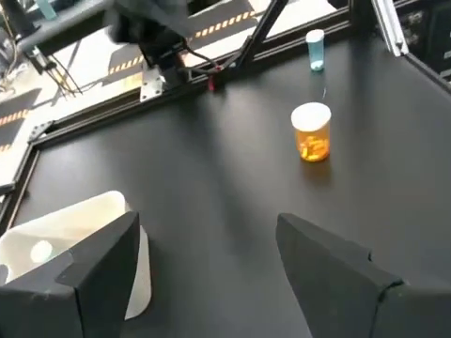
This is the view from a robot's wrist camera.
Does the part of the white bin seen at column 32, row 243 lie within pixel columns width / 2 to width?
No
Turned upside down, would this picture show the white cap seen at column 309, row 117 on the gripper's right?
No
Mirror this picture across its vertical midline: is the white bin seen at column 32, row 243 now left or right of centre?
Right
